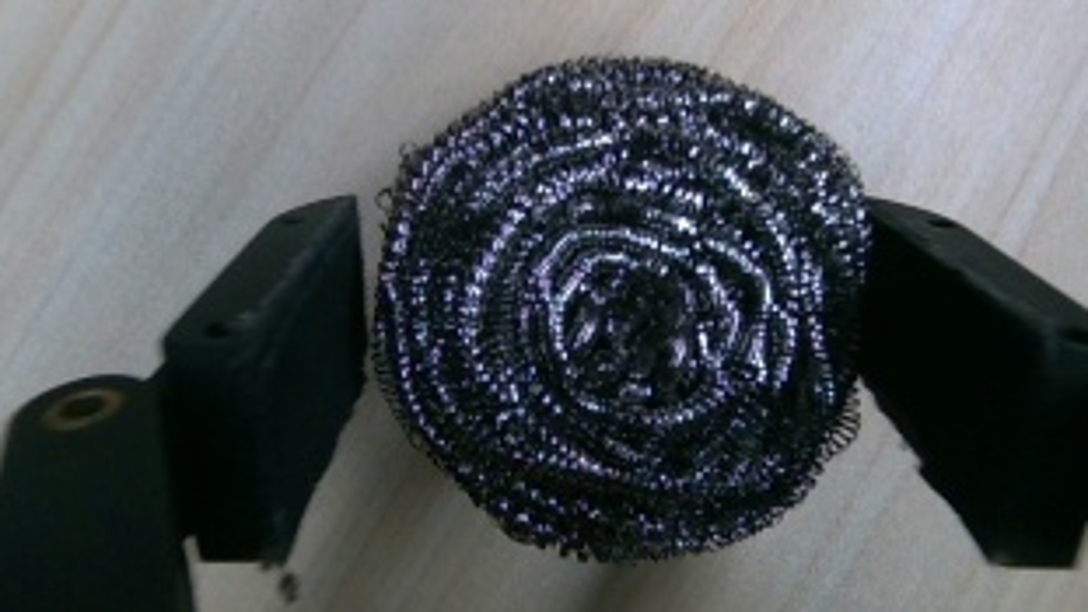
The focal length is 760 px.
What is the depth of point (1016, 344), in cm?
6.6
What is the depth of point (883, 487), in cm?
11.8
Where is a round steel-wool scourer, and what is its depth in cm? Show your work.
Position in the image: (627, 225)
Endpoints: (601, 558), (637, 62)
Apparent size = √((637 − 601)² + (558 − 62)²) = 497 px
Real size ≈ 5.5 cm
Depth = focal length × real size / apparent size = 760 × 5.5 / 497 = 8.4 cm
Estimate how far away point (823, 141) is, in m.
0.084
